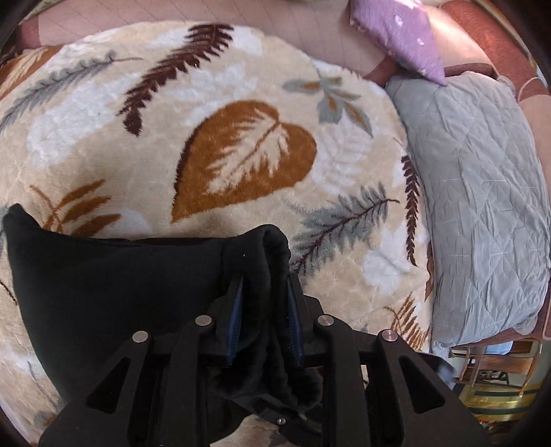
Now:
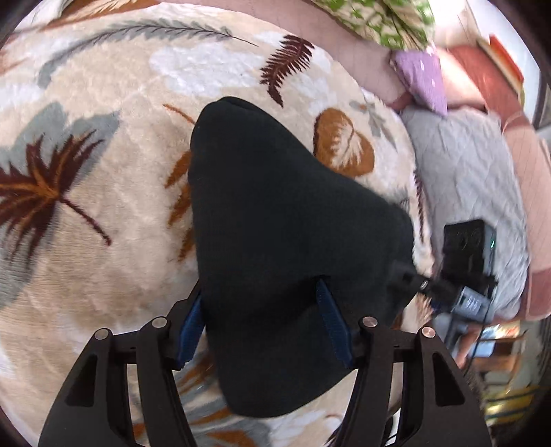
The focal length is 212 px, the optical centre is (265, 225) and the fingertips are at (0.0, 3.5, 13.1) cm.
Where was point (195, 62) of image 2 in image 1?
[59, 121]
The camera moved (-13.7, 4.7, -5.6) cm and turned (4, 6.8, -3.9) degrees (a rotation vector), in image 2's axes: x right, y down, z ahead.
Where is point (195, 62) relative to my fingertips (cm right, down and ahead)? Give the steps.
In image 1: (59, 121)
Lens distortion: too large to triangulate
Estimated depth ~ 14.8 cm
Right of the camera ~ -6.5 cm
Down from the camera ~ -15.4 cm
From the fingertips = (right, down, depth) - fingertips = (-6.5, -15.4, 14.8) - (0.0, 3.5, 13.1) = (-6.5, -18.9, 1.7) cm
Is that point where the fingertips would close? no
